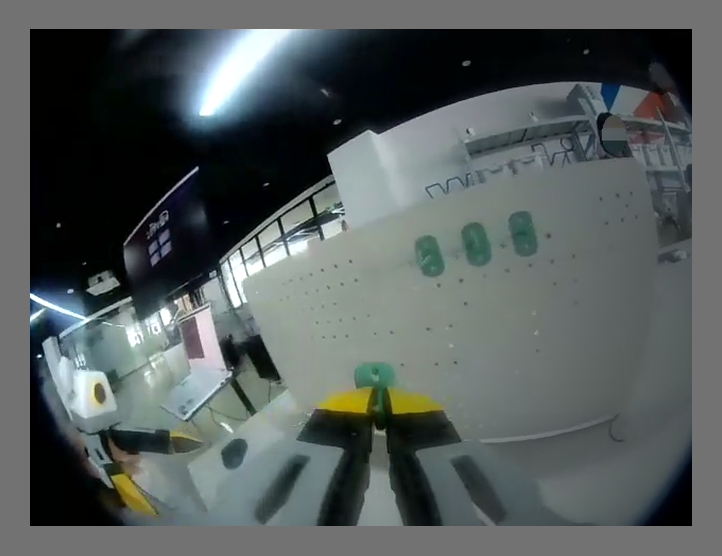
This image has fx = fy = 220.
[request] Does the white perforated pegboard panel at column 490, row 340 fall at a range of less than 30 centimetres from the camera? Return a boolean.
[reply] True
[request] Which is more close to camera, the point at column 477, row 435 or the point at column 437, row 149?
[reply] The point at column 477, row 435 sits closer.
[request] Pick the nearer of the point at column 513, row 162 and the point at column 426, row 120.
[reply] The nearer one is the point at column 513, row 162.
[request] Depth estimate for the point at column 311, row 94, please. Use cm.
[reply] The depth is 166.5 centimetres.
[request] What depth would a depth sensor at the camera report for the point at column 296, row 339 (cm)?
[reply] The camera is 40.2 centimetres from the point at column 296, row 339.
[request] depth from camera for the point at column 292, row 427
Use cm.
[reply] 45.1 centimetres or so.
